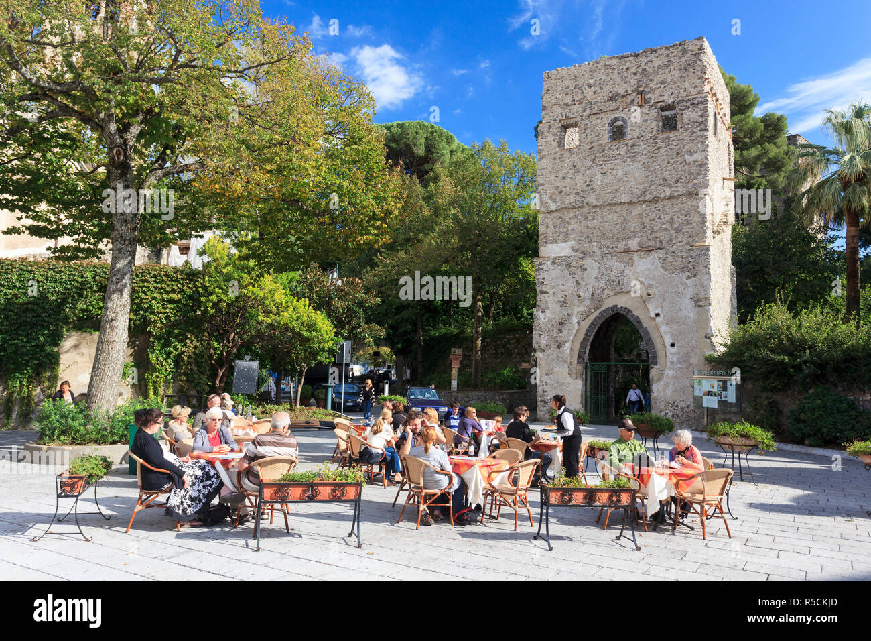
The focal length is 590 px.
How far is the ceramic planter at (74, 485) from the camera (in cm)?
625.0
